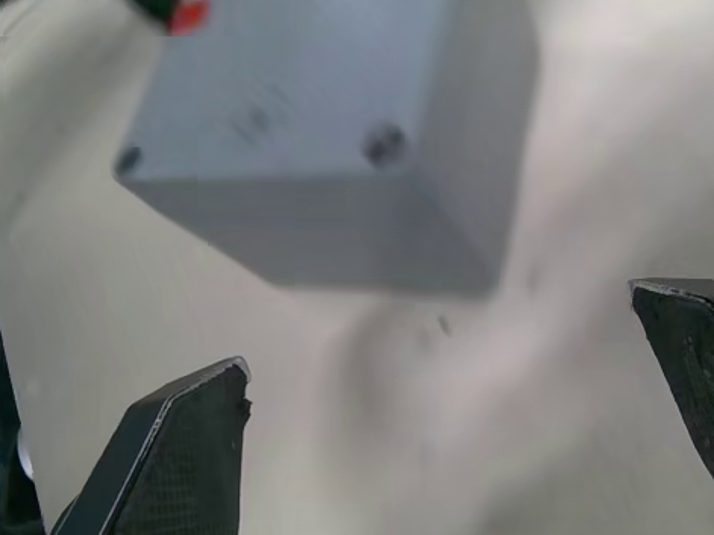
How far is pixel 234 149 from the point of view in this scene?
0.118m

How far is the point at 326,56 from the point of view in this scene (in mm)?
119

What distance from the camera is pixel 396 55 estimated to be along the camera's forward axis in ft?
0.366

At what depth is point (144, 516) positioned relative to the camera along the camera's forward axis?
6.8 centimetres

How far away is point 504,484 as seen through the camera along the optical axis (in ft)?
0.398

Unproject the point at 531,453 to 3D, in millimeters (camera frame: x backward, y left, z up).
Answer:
(-122, -37, -40)

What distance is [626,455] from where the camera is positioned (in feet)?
0.370

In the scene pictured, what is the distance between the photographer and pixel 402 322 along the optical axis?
0.151 m

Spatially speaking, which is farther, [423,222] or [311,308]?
[311,308]

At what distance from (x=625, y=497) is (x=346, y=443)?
63 millimetres

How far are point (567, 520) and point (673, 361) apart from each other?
0.141ft

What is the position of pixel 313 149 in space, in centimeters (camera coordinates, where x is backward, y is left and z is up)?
(-10.9, 0.8, 2.1)

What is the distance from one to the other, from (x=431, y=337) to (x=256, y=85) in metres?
0.070

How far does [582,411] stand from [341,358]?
6.1 centimetres

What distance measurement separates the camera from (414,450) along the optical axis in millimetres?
133

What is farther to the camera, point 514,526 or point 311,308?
point 311,308

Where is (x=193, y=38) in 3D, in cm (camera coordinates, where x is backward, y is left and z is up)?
(-14.2, 3.8, 5.3)

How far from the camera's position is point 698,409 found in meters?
0.082

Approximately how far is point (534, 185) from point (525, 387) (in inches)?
2.04

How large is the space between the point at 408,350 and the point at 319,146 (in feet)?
0.197

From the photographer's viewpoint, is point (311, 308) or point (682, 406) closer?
point (682, 406)
